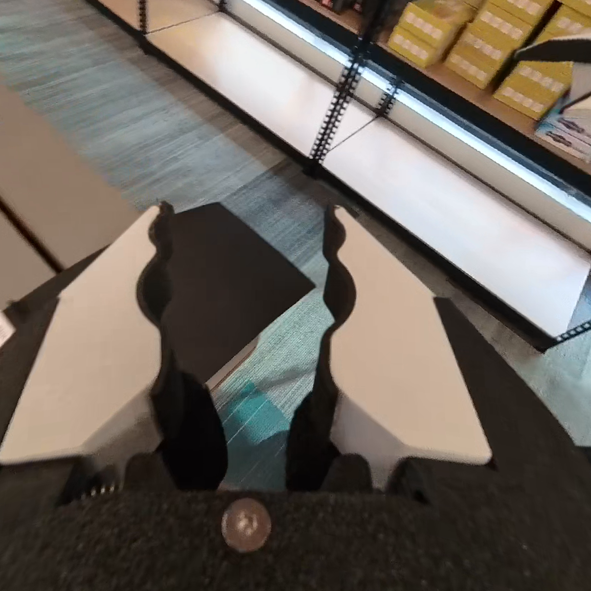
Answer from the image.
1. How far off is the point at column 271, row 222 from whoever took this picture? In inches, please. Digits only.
65.7
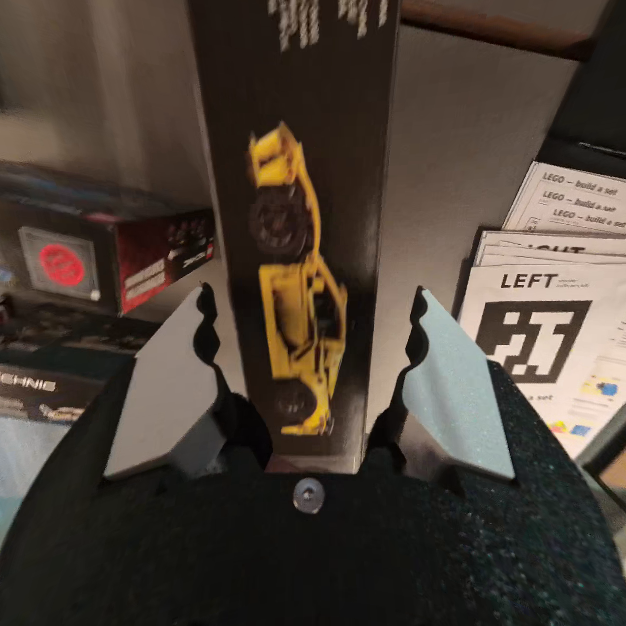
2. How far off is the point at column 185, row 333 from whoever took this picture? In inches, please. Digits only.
3.8
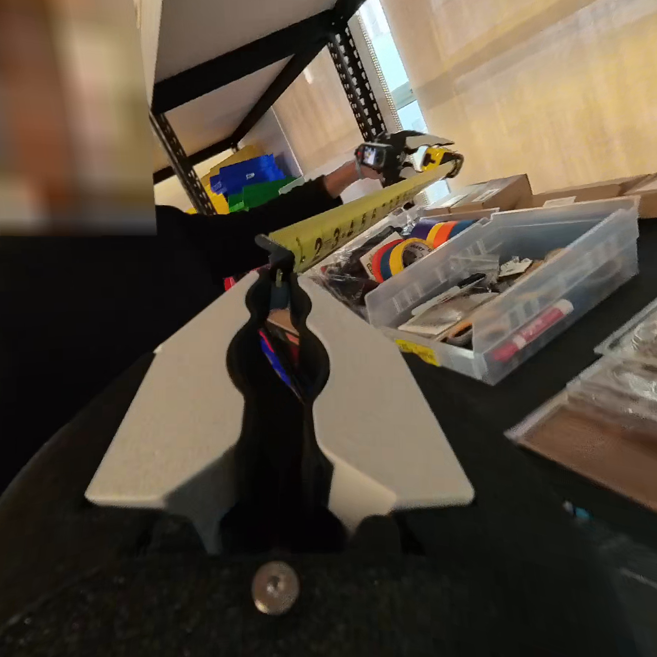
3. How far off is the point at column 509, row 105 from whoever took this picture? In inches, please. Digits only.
37.0
